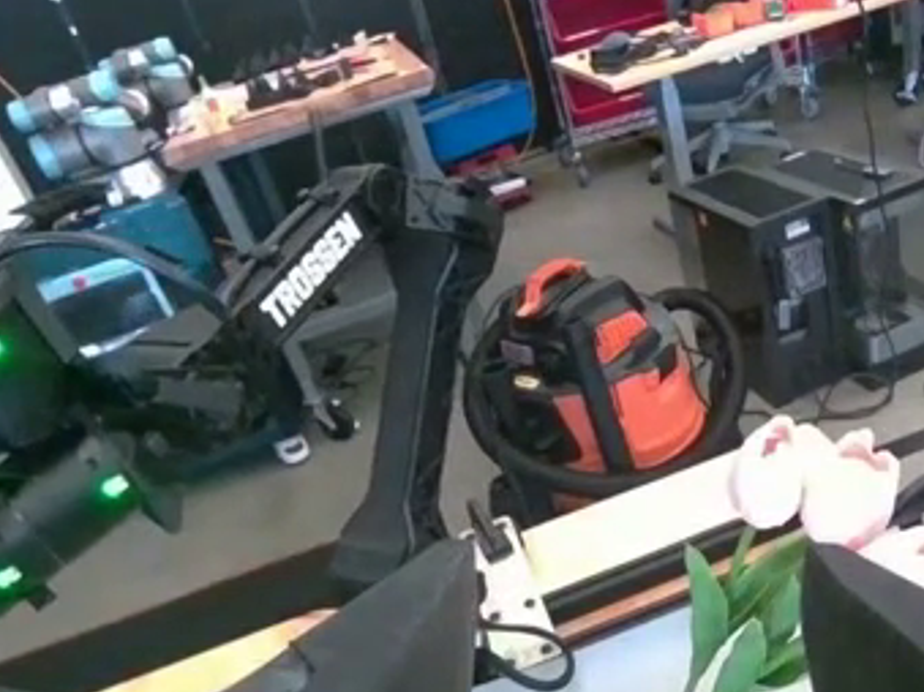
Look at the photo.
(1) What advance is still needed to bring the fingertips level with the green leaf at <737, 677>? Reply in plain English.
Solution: 0.216 m more.
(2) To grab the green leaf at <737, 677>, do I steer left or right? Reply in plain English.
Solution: Right, as far as I can tell.
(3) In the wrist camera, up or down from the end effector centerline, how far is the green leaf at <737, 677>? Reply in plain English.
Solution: It's 0.177 m down.
